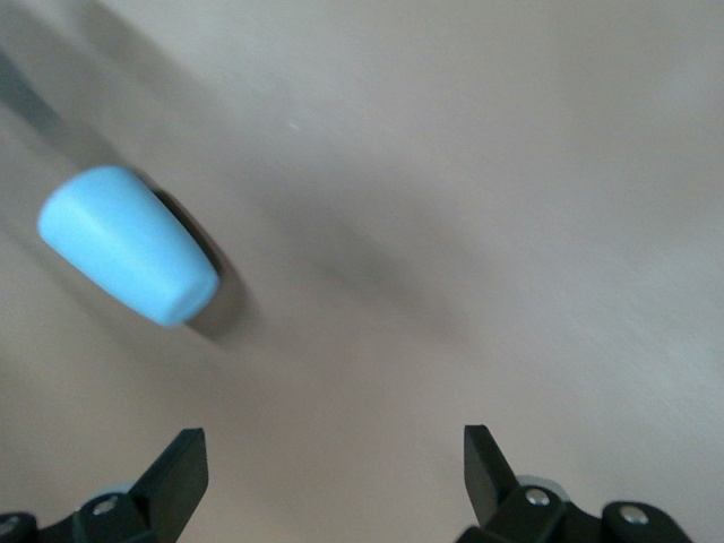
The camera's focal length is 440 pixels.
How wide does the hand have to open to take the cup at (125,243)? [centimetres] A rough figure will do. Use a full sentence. Side to side, the width of the cup at (125,243) is about 7 centimetres.
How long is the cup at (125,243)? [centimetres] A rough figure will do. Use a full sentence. The true length of the cup at (125,243), not its pixel size, is 12 centimetres.
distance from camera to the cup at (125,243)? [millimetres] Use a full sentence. The cup at (125,243) is at a depth of 283 millimetres.
